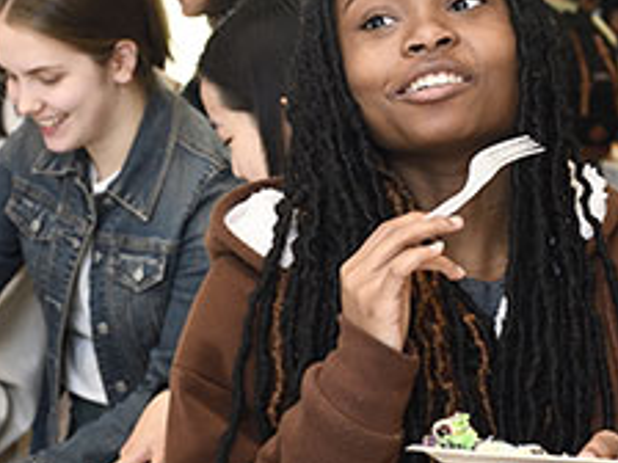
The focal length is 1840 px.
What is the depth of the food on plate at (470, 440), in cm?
149.4
